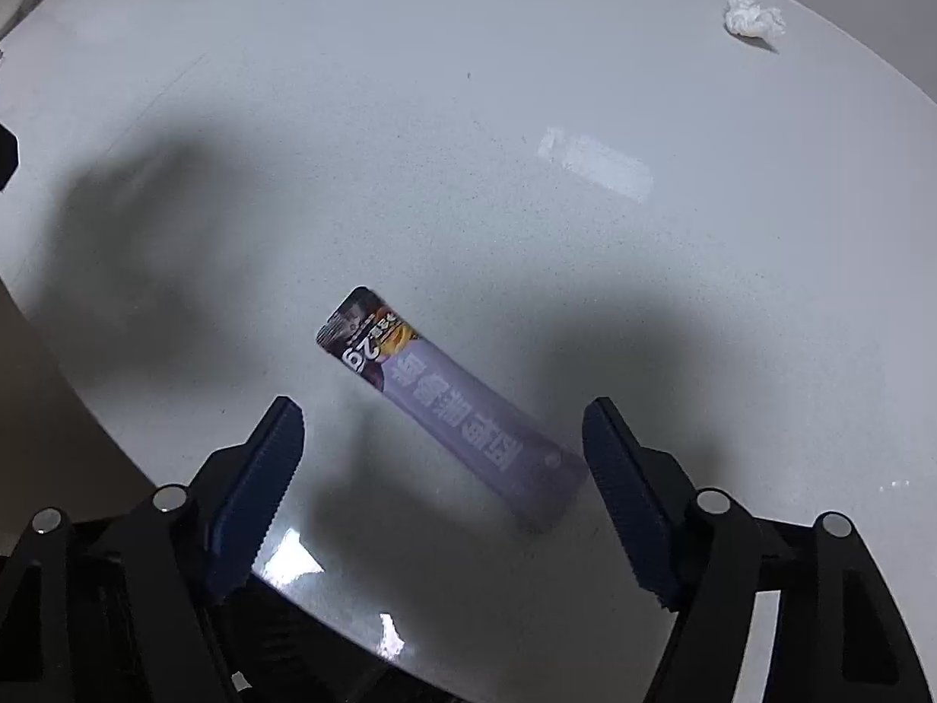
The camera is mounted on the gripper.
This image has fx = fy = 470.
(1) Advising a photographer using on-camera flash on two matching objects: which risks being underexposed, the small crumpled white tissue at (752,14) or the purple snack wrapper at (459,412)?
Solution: The small crumpled white tissue
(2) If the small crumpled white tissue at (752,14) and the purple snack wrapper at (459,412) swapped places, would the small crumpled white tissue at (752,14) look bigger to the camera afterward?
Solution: Yes
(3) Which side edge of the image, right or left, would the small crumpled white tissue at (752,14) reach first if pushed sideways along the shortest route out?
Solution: Right
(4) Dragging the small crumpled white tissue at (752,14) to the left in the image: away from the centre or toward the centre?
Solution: Toward the centre
